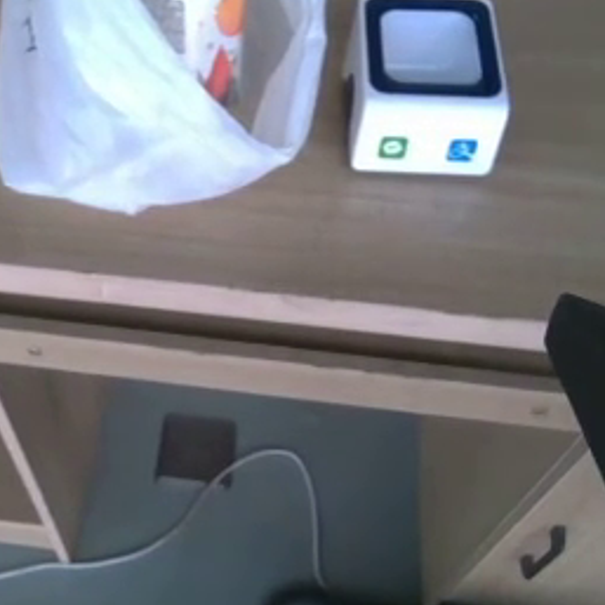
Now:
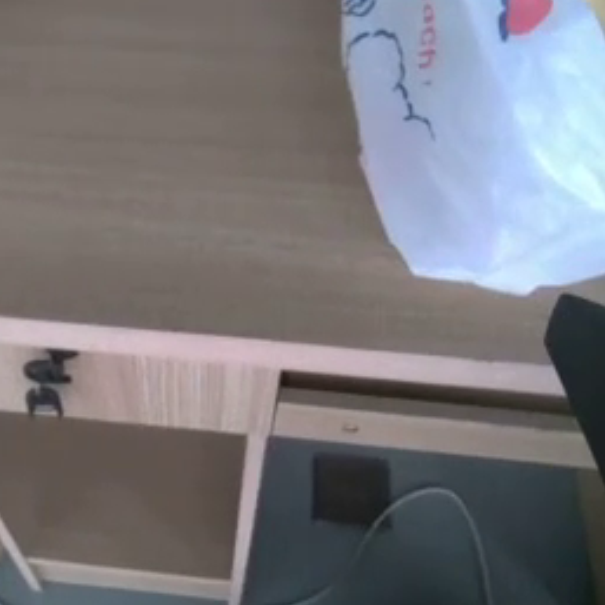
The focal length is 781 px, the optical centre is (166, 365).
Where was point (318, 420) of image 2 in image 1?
[5, 342]
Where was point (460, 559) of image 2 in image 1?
[292, 516]
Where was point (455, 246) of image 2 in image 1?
[37, 162]
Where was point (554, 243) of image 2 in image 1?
[118, 158]
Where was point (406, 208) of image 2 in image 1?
[11, 129]
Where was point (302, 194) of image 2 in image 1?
out of view
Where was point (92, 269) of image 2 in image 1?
out of view
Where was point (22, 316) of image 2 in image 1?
out of view
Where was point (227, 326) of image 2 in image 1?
out of view
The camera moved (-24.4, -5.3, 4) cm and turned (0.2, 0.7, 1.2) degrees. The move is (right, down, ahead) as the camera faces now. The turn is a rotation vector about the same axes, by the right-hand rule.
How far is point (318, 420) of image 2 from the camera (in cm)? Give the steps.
Same point in image 1: (5, 342)
Lens distortion: small
Without the rotation = (5, 342) rotated by (-0.2, -0.7, -1.2) degrees = (-5, 348)
Disparity in x = -5 - 318 = -323 px
Pixels from centre = -5 - 166 = -171 px
Depth = (focal length * move right - pixels from centre * move ahead) / disparity = (781 * (-24.4) - (-171) * 4) / (-323) = (-19056.4 - (-684)) / (-323) = -18372.4 / (-323) = 56.9 cm
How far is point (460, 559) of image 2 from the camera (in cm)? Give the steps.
Same point in image 1: (292, 516)
Lens distortion: small
Without the rotation = (292, 516) rotated by (-0.2, -0.7, -1.2) degrees = (285, 516)
Disparity in x = 285 - 460 = -175 px
Pixels from centre = 285 - 166 = 119 px
Depth = (focal length * move right - pixels from centre * move ahead) / disparity = (781 * (-24.4) - 119 * 4) / (-175) = (-19056.4 - 476) / (-175) = -19532.4 / (-175) = 111.6 cm
